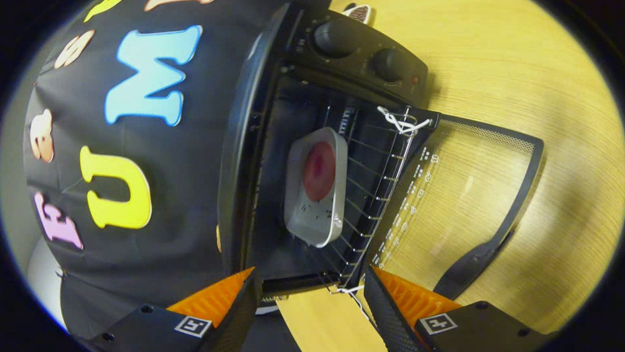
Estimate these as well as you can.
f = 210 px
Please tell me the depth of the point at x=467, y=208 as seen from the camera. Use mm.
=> 167 millimetres
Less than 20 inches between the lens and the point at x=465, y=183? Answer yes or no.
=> yes
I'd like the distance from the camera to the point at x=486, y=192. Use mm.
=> 150 millimetres
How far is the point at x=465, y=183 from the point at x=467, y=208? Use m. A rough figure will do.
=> 0.03 metres
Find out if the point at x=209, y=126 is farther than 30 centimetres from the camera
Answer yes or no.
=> yes
